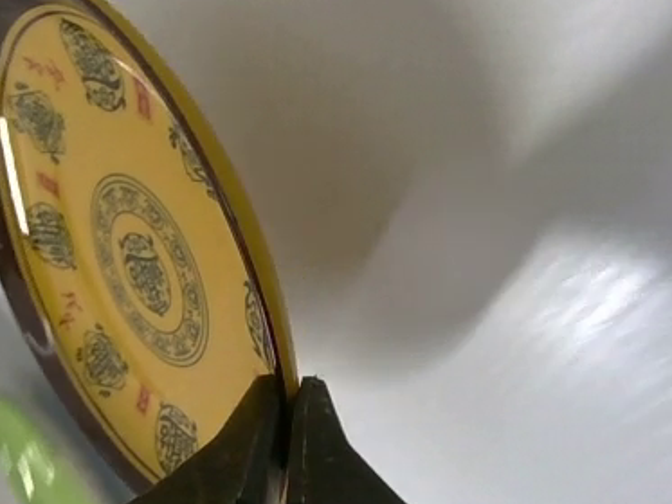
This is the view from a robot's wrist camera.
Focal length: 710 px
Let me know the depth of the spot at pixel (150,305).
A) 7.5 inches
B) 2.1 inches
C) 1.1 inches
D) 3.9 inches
A) 7.5 inches

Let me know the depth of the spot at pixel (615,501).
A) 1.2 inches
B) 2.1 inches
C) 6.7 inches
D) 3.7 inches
C) 6.7 inches

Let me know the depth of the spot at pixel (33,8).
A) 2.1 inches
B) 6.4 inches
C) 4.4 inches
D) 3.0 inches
B) 6.4 inches

